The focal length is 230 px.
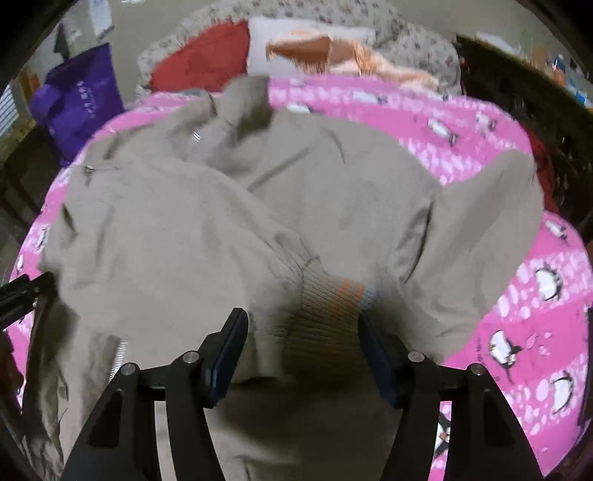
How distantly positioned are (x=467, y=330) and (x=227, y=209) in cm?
18.8

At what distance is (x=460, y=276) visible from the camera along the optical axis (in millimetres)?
140

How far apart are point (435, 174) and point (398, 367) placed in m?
0.210

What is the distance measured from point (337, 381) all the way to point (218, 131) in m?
0.218

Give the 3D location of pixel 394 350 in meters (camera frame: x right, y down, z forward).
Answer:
(0.037, 0.038, 0.079)

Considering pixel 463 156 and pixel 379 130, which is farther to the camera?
pixel 463 156

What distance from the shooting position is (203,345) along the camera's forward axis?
0.083 metres

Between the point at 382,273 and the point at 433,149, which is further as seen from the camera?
the point at 433,149

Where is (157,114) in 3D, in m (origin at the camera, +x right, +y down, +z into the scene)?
(-0.232, -0.226, 0.265)

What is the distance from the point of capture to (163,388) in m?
0.062

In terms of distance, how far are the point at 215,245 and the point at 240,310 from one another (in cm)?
6.3

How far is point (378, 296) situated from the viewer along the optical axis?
0.133 m

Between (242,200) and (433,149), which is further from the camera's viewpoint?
(433,149)

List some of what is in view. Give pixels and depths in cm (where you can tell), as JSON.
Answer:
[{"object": "ribbed cuff", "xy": [326, 311], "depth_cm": 13.3}, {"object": "jacket", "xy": [229, 229], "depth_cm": 15.6}, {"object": "quilt", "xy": [525, 296]}]

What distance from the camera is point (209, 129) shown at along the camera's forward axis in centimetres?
18.7

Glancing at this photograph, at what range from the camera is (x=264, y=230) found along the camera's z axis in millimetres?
153

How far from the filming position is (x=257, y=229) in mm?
154

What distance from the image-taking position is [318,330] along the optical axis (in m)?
0.128
